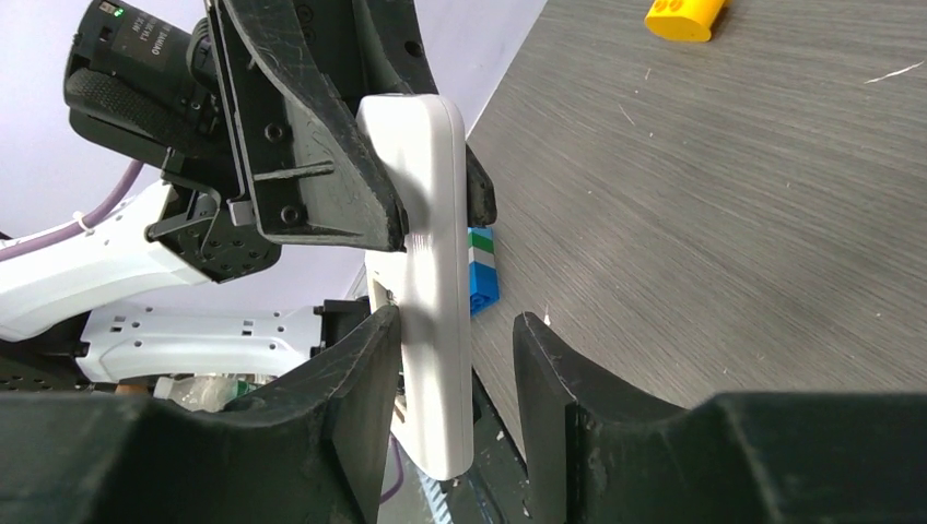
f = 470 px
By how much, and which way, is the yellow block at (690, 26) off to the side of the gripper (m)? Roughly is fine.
right by 0.18
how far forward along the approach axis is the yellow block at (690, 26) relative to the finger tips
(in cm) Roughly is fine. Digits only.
31
